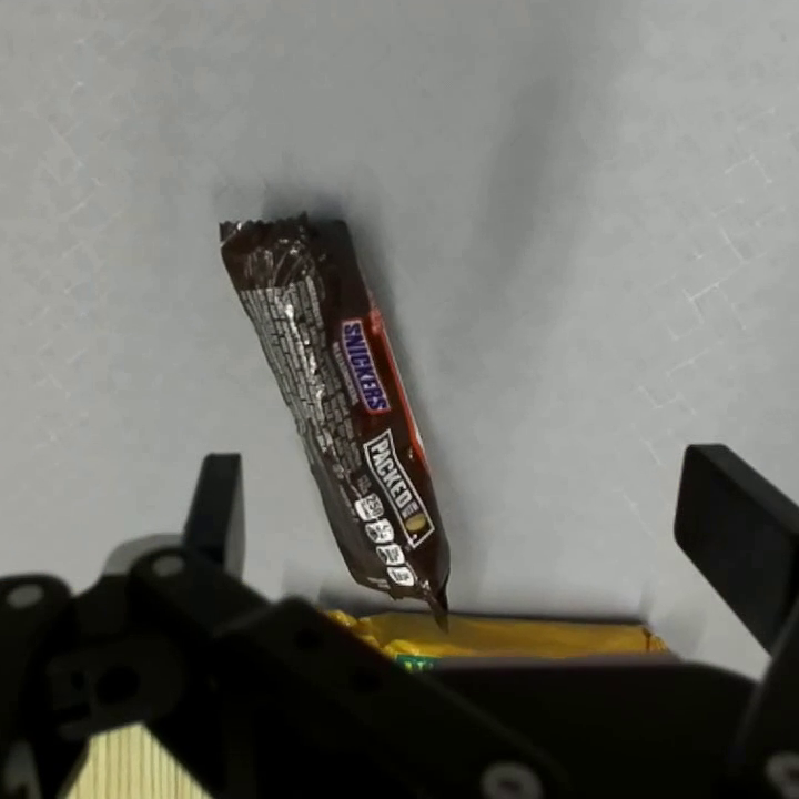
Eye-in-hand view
Can you estimate how wide the brown wrapper actually is? In m, please.
0.034 m
Tell me the distance from the camera to the brown wrapper. In m, please.
0.219 m
Roughly how long would you say the brown wrapper is? In m, please.
0.124 m
